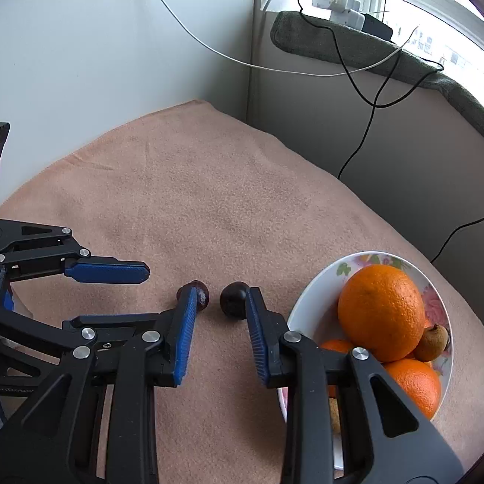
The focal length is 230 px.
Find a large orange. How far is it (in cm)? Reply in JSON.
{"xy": [381, 312], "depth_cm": 10.0}
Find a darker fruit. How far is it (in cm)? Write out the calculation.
Position in the image: (233, 299)
Opposite edges: (231, 318), (235, 281)
Span in pixels = √((235 - 231)² + (318 - 281)²) = 37 px
Physical span ≈ 2.7 cm
Depth = focal length × physical span / span in pixels = 230 × 2.7 / 37 = 16.8 cm
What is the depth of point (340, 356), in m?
0.068
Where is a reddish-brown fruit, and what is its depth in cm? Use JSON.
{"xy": [202, 291], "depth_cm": 16.3}
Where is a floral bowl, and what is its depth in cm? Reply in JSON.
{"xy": [312, 286], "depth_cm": 14.7}
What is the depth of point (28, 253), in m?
0.109
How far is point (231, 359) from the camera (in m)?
0.148
